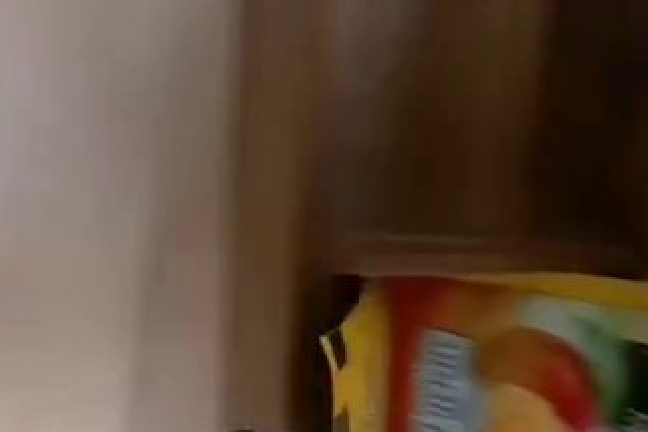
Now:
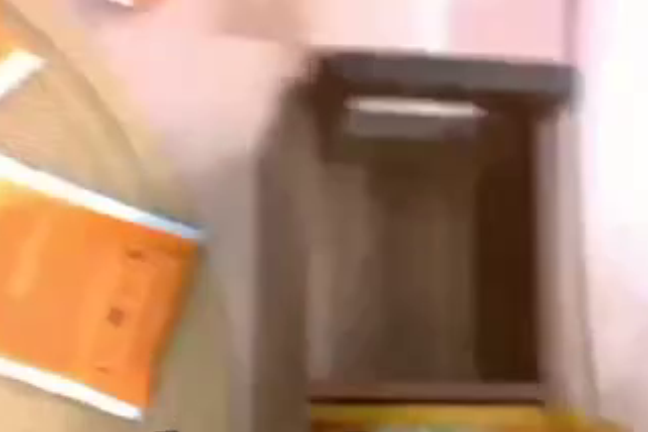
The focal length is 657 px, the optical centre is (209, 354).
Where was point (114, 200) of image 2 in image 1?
out of view
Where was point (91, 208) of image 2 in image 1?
out of view
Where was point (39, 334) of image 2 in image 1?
out of view
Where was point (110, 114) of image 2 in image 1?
out of view
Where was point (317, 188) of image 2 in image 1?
out of view
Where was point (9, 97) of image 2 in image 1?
out of view
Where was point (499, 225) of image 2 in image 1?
out of view
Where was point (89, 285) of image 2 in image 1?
out of view
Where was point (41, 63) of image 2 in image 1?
out of view
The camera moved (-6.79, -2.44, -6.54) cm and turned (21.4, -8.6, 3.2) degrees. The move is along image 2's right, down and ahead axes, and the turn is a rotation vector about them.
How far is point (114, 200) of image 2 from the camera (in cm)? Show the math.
Same point in image 1: out of view, so can't triangulate
Depth: about 21.4 cm
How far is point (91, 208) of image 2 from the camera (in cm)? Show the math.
Same point in image 1: out of view, so can't triangulate
Depth: about 21.1 cm
